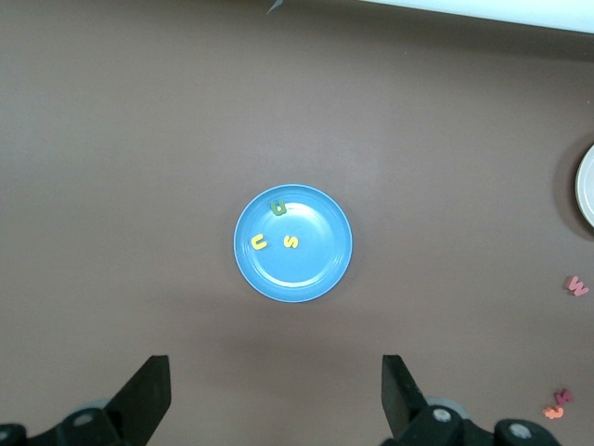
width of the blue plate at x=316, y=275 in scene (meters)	0.199
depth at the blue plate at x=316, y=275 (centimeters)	62.0
